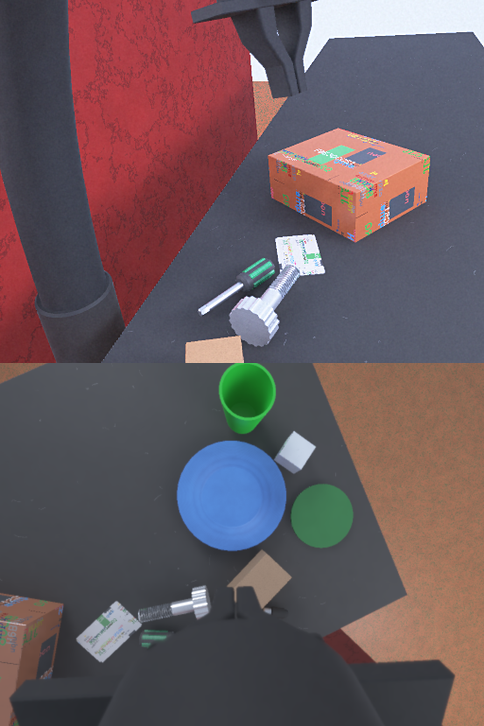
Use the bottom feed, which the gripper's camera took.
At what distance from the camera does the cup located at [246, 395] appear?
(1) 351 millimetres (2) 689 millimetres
1
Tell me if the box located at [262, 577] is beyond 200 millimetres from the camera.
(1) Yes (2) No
1
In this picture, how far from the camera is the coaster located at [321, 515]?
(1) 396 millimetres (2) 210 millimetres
1
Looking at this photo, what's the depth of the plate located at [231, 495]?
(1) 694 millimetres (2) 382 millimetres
2
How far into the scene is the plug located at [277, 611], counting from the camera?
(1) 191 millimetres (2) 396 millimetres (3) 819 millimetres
2
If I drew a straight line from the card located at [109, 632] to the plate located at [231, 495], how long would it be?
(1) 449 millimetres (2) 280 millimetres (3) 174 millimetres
2
